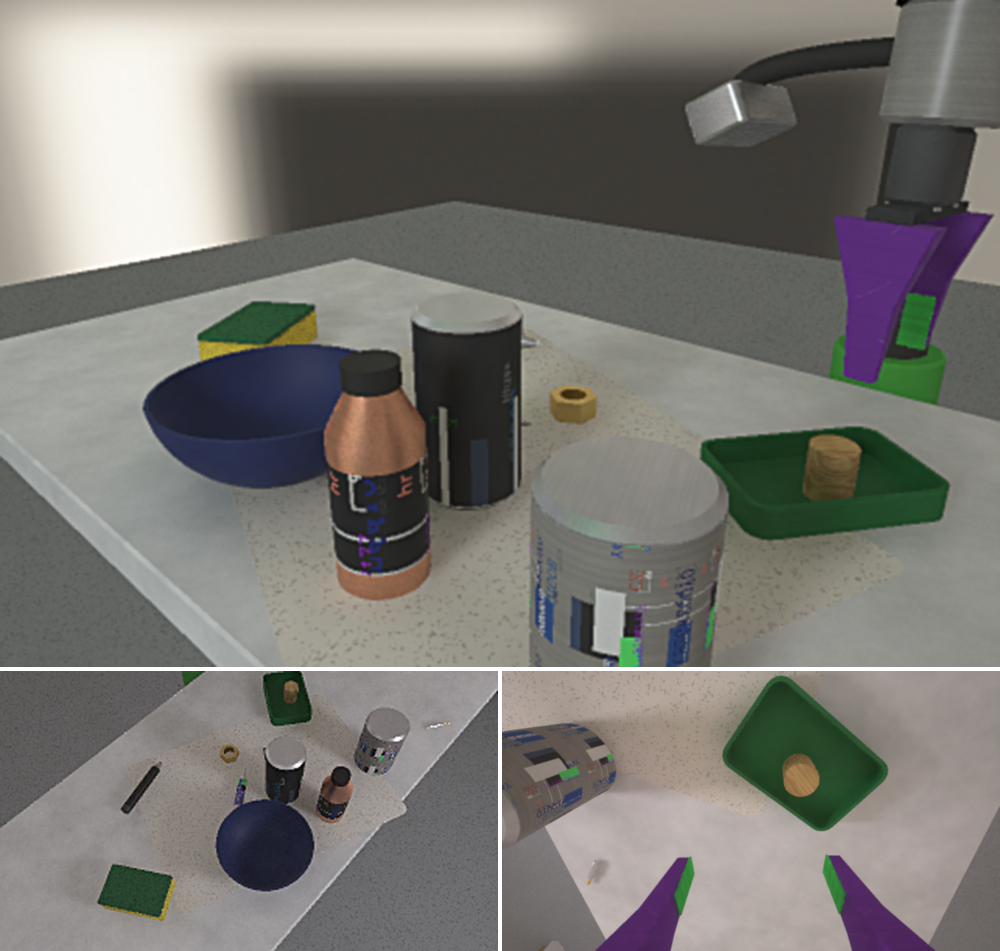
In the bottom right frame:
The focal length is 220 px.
(1) Depth of the cylinder at (799, 775) from the viewer in cm?
Solution: 18.3
(2) What is the two-direction offset between the gripper axis and the cylinder at (799, 775) in cm?
Solution: 3.6 right; 3.3 up
(3) Before grasping the plug, does the gripper need to go left? (Y/N)
Solution: Y
(4) Please report the up or down distance, in the wrist camera image, between the gripper's pointing line and the can at (550, 775). [cm]
Solution: 4.0 up
(5) Is the can at (550, 775) found on the right side of the jaws from the camera's view? (Y/N)
Solution: N
(6) Relative to my fingertips, how far to the side is the tray in cm?
Solution: 4.8 right
(7) Along the approach vector, what's the offset from the TCP to the tray in cm?
Solution: 10.4
